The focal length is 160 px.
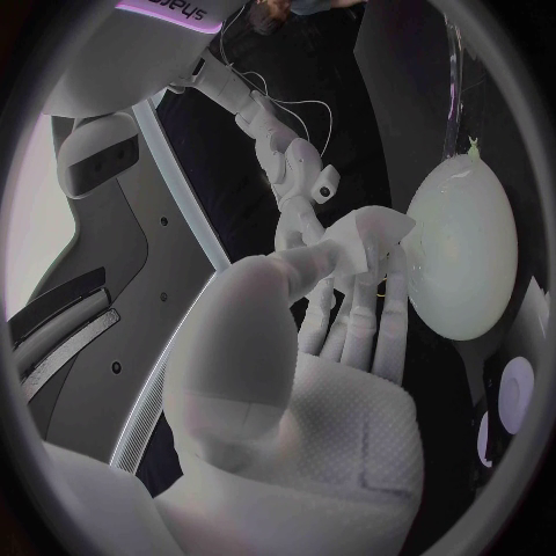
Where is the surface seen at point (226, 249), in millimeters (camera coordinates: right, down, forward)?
(-614, -268, 1735)

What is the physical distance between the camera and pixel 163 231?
1154 millimetres

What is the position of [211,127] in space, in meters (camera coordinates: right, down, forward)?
(-0.586, -1.035, 1.035)

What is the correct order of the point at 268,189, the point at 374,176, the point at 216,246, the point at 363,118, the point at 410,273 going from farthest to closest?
the point at 216,246, the point at 268,189, the point at 374,176, the point at 363,118, the point at 410,273

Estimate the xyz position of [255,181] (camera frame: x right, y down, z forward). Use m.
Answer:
(-0.201, -0.642, 1.190)

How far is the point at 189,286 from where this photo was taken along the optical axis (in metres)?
1.357

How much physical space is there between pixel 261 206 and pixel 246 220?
211mm

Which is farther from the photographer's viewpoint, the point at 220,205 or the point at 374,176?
the point at 220,205

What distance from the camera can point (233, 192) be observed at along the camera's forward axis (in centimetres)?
130.9

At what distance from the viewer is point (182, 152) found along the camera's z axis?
3.947 ft

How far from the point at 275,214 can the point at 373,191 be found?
787mm

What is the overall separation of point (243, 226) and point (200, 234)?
1.530 ft

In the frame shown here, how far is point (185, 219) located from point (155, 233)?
0.332 m

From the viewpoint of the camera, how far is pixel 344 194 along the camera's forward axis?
96.8cm

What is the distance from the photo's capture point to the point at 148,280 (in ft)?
3.402

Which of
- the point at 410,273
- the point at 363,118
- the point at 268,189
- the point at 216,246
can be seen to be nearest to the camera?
the point at 410,273

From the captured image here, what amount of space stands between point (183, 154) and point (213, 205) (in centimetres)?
55.1

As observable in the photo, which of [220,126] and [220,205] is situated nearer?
[220,126]

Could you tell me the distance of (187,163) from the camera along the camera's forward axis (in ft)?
4.141

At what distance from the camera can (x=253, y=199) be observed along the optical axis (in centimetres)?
128.0

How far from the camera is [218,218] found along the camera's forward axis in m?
1.522

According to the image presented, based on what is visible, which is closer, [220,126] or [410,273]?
[410,273]

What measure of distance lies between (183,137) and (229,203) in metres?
0.750
